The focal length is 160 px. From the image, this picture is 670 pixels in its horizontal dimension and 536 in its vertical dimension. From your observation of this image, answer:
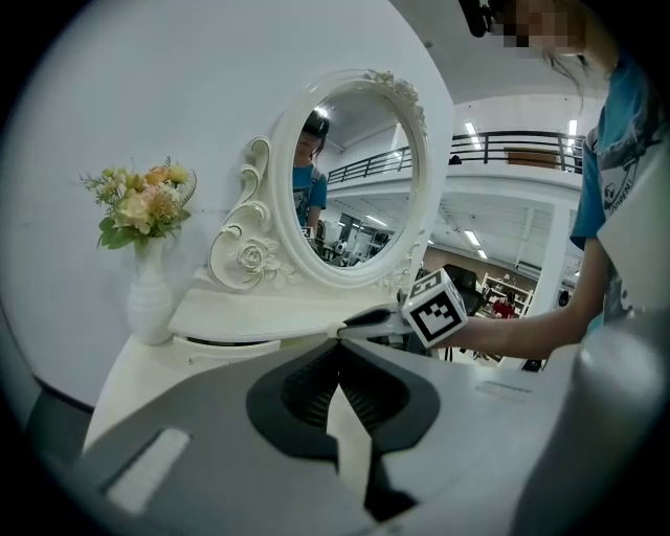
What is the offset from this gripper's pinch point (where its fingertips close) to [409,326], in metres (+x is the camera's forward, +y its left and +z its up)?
(0.092, -0.095, -0.032)

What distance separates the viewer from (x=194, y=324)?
0.620ft

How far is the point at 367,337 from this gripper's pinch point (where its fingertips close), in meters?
0.13

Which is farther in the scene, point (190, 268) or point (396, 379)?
point (190, 268)

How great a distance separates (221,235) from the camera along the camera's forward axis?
26.1 cm

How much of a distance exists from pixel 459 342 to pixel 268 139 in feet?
1.58

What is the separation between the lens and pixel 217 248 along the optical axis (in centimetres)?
26.4

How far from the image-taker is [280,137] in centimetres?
25.5

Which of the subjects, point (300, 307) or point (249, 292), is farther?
point (300, 307)

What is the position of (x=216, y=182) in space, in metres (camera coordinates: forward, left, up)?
(0.248, 0.237, 0.164)

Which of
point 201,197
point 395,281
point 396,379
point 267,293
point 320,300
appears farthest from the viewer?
point 395,281

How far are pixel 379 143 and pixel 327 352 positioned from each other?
193.75 inches

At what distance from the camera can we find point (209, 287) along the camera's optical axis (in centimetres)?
27.6

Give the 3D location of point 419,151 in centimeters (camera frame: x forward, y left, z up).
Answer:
(46.4, -30.2, 41.6)

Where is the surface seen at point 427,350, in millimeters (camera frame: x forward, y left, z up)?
(192, -131, -122)

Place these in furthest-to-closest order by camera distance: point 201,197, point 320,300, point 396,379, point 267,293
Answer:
point 320,300 → point 267,293 → point 201,197 → point 396,379

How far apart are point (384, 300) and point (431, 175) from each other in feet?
1.70

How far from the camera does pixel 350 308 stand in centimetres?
45.3

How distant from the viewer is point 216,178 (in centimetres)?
24.5

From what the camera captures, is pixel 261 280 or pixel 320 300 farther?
pixel 320 300

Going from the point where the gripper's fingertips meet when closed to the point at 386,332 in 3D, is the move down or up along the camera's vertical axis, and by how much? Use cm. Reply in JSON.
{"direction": "down", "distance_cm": 4.5}

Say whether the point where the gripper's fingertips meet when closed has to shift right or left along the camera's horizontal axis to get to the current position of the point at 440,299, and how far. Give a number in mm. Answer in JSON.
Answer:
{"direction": "right", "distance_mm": 119}

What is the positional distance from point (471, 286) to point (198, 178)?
62.87 inches

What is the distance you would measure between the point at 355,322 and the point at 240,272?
0.26 meters

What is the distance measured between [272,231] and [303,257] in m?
0.09

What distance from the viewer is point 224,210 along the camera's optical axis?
0.871 feet

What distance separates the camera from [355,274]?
463 mm
